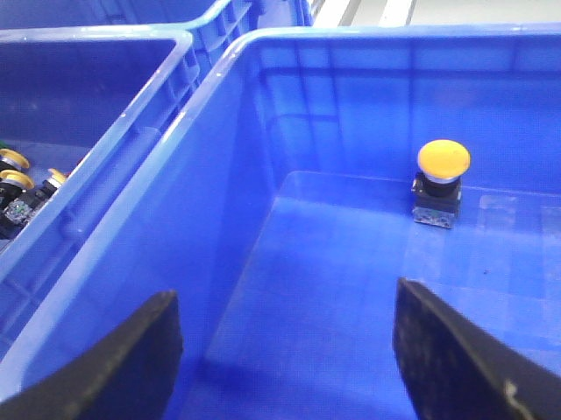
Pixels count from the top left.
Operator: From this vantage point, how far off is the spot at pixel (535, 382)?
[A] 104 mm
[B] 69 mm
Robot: B
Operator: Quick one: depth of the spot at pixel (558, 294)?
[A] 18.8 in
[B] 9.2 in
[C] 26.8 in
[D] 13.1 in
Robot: D
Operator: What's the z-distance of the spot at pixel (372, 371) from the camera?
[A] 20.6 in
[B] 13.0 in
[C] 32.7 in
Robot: B
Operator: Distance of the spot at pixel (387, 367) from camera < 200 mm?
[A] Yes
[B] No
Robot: B
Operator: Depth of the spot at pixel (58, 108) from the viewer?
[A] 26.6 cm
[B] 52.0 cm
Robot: B
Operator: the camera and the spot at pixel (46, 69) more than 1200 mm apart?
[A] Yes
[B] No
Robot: B
